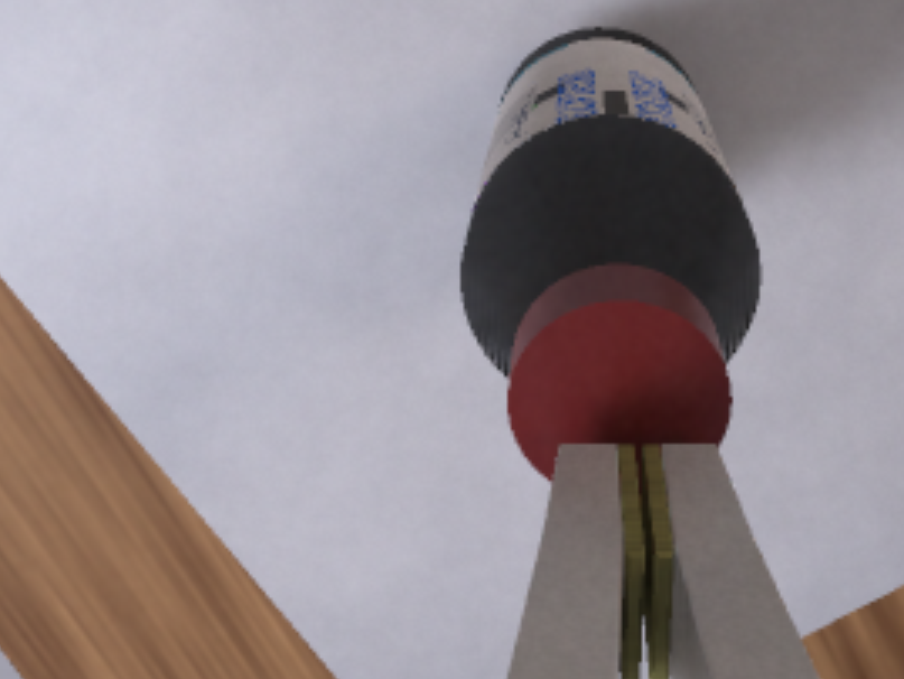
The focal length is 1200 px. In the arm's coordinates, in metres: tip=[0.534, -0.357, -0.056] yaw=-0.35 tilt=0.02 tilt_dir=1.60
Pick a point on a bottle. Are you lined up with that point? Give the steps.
Bottle: pixel (609, 253)
Spot straight below the gripper: (634, 480)
Gap right in the picture: about -0.004 m
Gap up in the picture: about 0.026 m
Picture right, in the arm's axes = (cos(yaw), sin(yaw)) = (cos(-0.35), sin(-0.35)) = (0.939, -0.343)
Picture up, in the arm's axes = (-sin(yaw), cos(yaw)) = (0.343, 0.939)
Move = gap right * picture right + gap up * picture up = -0.004 * (0.939, -0.343) + 0.026 * (0.343, 0.939) = (0.005, 0.026) m
Target = tip + move = (0.534, -0.357) + (0.005, 0.026) = (0.539, -0.331) m
Length of the move = sqrt(0.005^2 + 0.026^2) = 0.026 m
Lined up (within 0.02 m)? 0.026 >= 0.02, so no
